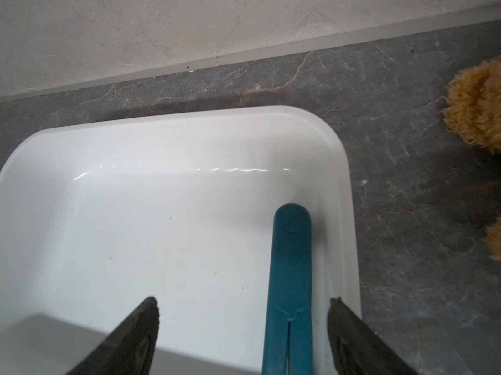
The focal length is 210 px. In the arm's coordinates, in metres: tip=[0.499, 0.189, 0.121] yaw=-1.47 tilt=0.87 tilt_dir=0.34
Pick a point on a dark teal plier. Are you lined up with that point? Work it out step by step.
Dark teal plier: at (288, 328)
Going straight down, the gripper lands at: (271, 294)
Gap right in the image: about 0.012 m
Gap up in the image: about -0.021 m
Image right, in the arm's axes = (cos(yaw), sin(yaw)) = (cos(-1.47), sin(-1.47)) = (0.101, -0.995)
Image up, in the arm's axes = (-sin(yaw), cos(yaw)) = (0.995, 0.101)
Move = gap right * image right + gap up * image up = 0.012 * (0.101, -0.995) + (-0.021) * (0.995, 0.101) = (-0.020, -0.014) m
New position = tip + move = (0.499, 0.189) + (-0.020, -0.014) = (0.479, 0.175) m
Distance to move = sqrt((-0.020)^2 + (-0.014)^2) = 0.024 m
Lined up (within 0.02 m)? 0.024 >= 0.02, so no
